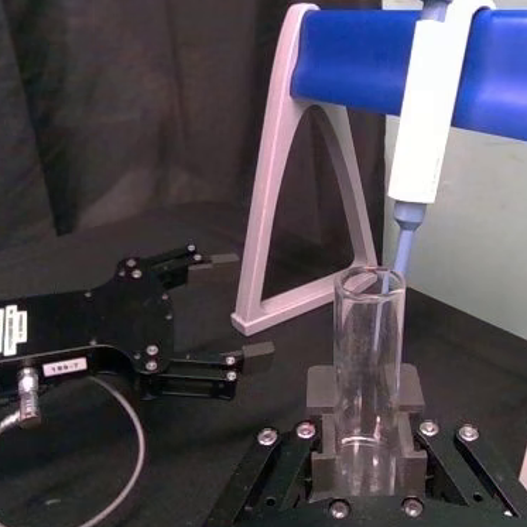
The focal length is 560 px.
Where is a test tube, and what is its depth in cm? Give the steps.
Position in the image: (369, 298)
Endpoints: (336, 380), (398, 382)
Span in pixels = √((398 - 336)² + (382 - 380)²) = 62 px
Real span ≈ 1.6 cm
Depth = focal length · real span / span in pixels = 560 · 1.6 / 62 = 14.5 cm
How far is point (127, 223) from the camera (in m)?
0.756
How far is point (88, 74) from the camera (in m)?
0.689
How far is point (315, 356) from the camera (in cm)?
46.5
